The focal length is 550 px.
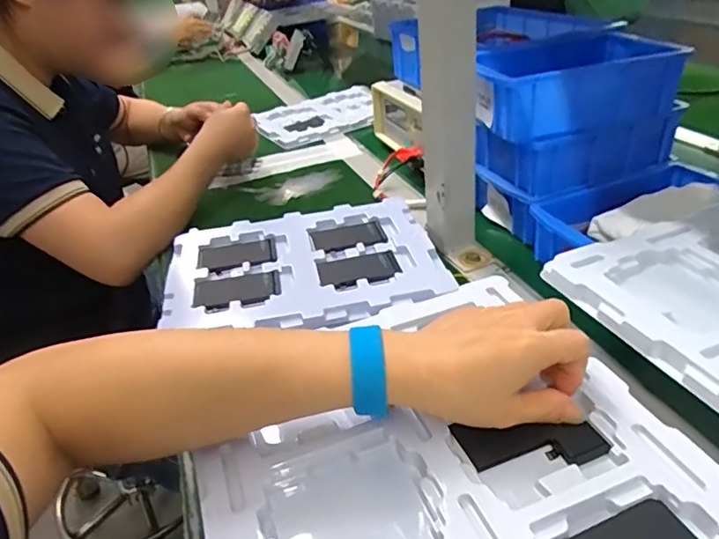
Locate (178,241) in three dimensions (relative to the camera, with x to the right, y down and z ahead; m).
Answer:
(-0.206, -0.032, 0.626)

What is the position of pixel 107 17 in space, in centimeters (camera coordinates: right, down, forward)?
(-34.1, -34.1, 74.2)

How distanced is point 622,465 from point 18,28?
2.823ft

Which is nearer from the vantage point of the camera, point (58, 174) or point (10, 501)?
point (10, 501)

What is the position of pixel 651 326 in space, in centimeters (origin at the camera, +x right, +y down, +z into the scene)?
(19.7, 3.8, 37.2)

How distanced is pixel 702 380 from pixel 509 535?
0.153 metres

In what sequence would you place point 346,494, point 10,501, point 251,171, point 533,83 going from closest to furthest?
point 10,501
point 346,494
point 533,83
point 251,171

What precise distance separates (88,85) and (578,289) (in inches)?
31.71

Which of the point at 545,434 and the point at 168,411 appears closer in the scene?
the point at 168,411

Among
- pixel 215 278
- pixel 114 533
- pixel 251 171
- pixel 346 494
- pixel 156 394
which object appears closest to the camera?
pixel 156 394

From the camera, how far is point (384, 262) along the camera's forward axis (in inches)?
22.56

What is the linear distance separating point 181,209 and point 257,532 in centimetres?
46.9

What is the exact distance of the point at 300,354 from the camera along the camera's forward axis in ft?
1.021

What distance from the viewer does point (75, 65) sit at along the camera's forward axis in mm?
857

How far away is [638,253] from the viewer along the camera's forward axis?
44.4cm

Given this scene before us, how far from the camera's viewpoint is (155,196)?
0.654m

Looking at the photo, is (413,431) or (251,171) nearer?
(413,431)

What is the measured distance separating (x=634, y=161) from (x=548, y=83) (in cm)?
16.0

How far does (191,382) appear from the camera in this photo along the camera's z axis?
0.294m

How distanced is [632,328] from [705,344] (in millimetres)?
43

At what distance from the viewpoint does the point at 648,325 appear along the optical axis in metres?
0.373

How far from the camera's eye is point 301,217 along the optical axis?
652mm

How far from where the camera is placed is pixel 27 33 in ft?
2.470
